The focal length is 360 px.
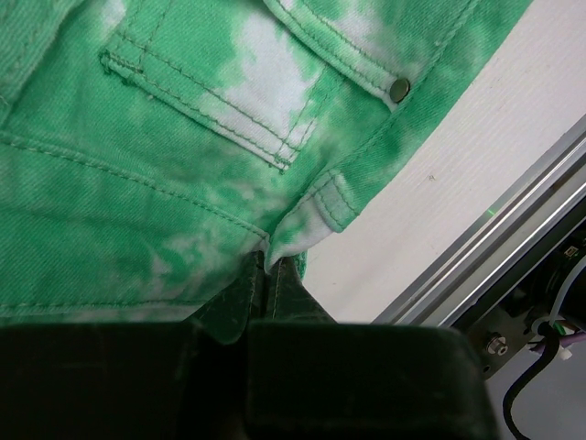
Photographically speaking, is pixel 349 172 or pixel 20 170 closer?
pixel 20 170

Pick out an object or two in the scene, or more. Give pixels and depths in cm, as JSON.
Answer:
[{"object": "waistband", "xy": [307, 225], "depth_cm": 14.1}, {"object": "back pocket", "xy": [211, 82], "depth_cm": 11.4}, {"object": "metal rivet", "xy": [399, 89], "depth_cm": 13.0}]

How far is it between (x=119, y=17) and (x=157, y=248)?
0.245ft

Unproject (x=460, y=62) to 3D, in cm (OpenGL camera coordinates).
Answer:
(6.2, 5.7, -12.6)

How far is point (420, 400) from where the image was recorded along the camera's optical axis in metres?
0.030

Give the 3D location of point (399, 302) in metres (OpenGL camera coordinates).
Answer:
(0.067, -0.047, -0.210)

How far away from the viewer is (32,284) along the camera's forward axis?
0.370ft

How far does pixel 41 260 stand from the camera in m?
0.111

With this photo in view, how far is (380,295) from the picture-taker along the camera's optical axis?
197mm

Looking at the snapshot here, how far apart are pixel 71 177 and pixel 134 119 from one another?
0.025 metres

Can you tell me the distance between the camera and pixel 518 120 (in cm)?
17.5

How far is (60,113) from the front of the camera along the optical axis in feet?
0.325

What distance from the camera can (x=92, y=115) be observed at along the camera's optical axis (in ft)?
0.344

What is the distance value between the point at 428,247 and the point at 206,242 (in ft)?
0.395

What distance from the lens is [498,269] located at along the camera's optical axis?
225mm

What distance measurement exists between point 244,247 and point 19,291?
77 mm

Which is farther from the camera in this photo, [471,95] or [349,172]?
[471,95]

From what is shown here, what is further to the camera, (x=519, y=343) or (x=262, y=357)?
(x=519, y=343)
